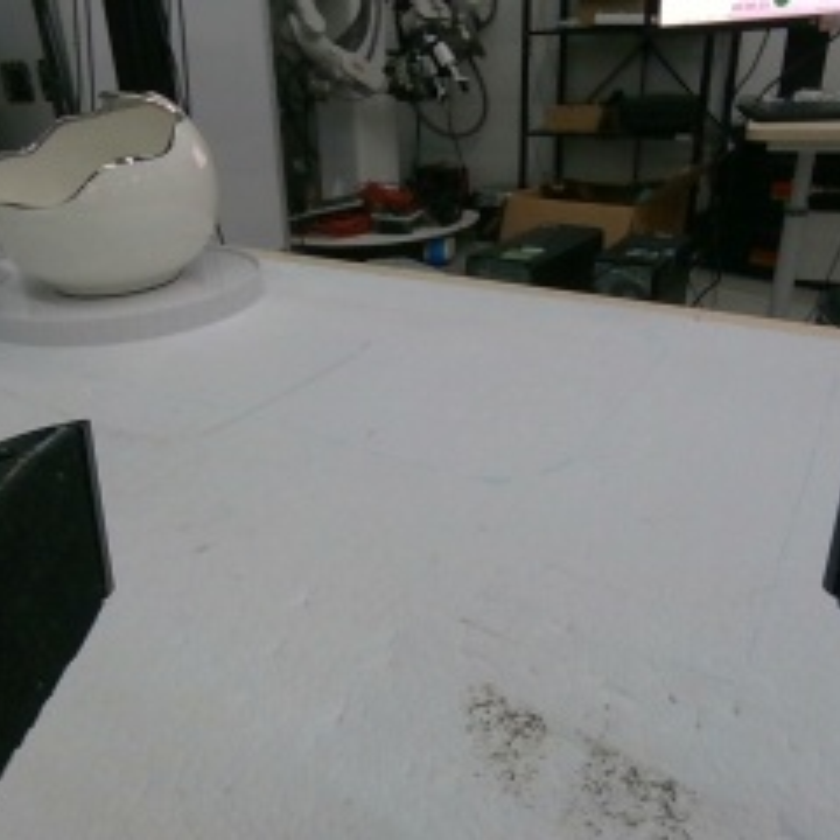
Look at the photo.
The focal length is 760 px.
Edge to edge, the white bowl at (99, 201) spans 4.9 inches.
